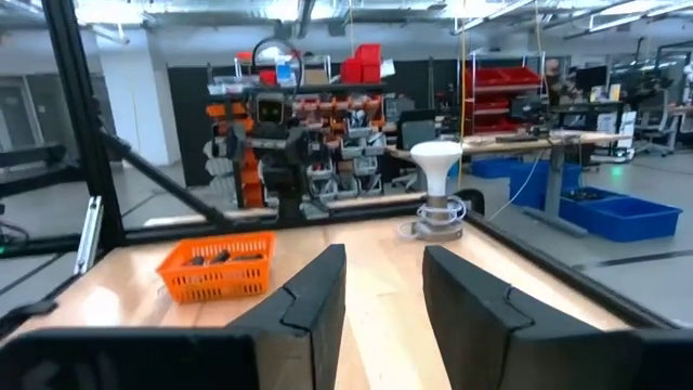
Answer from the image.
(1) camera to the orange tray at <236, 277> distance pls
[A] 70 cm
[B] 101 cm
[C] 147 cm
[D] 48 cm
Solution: [D]
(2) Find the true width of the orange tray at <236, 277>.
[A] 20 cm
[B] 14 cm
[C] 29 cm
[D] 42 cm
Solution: [B]
